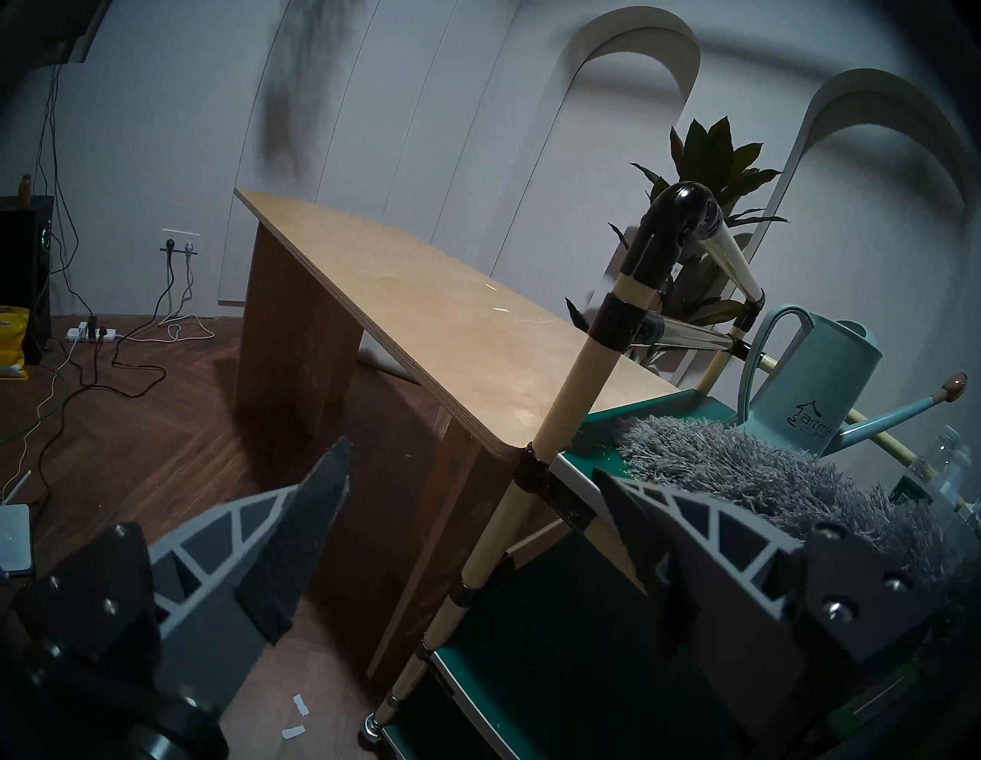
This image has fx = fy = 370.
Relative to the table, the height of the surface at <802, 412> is 4.5 inches.
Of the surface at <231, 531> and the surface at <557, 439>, the surface at <557, 439> is lower.
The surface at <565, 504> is 0.0 inches above the table.
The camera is 6.6 inches above the table.
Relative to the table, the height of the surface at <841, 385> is 6.5 inches.
